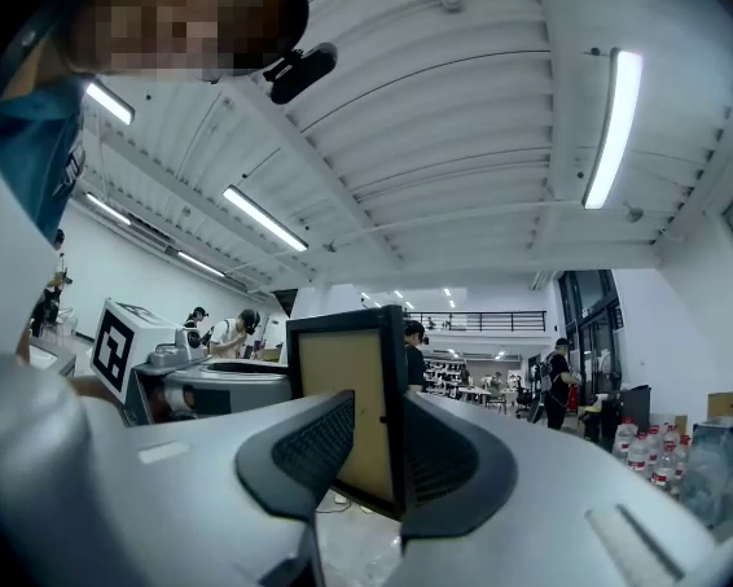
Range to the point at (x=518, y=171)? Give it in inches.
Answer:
Close to 48.4 in.
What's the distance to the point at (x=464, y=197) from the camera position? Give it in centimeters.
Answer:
Looks like 167.0 cm.
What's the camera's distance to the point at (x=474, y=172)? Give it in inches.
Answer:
I'd say 55.0 in.
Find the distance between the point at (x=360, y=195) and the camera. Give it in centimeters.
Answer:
Depth: 193.3 cm.
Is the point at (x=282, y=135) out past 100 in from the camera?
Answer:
Nope.
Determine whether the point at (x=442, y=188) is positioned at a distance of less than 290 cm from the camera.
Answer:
Yep.
